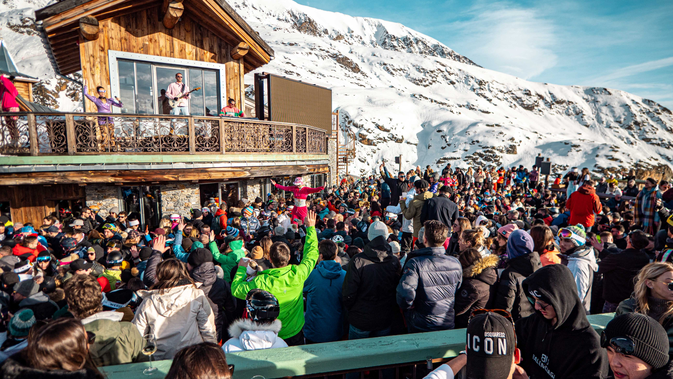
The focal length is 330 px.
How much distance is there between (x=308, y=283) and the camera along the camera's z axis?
142 inches

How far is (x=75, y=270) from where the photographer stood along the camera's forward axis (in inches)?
182

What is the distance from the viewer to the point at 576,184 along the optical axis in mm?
13453

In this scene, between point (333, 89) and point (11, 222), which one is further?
point (333, 89)

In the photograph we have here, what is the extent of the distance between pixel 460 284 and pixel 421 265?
50cm

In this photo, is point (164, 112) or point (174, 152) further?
point (164, 112)

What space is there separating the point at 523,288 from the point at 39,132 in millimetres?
10666

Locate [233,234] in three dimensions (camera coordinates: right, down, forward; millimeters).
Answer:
(-1997, 874, 6348)

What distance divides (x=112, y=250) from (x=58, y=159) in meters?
4.74

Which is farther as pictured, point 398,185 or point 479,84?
point 479,84

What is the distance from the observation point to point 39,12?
8789 mm

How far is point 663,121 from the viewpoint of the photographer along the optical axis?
55.7 meters

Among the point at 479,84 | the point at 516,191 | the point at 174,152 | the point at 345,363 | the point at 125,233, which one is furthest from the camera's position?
the point at 479,84

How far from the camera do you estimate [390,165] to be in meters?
39.5

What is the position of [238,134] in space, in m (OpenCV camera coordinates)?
(-2.94, -1.65, 9.82)

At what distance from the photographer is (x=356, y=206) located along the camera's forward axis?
38.2ft

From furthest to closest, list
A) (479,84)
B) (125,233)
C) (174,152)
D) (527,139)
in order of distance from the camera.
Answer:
(479,84)
(527,139)
(174,152)
(125,233)

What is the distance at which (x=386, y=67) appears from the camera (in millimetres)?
76812

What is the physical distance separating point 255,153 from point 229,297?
6393mm

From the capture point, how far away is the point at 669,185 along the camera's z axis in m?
9.90

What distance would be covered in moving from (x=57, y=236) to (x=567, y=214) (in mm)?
12196

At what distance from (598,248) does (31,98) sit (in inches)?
1040

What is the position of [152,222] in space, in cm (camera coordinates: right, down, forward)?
(-576, 102, 1030)
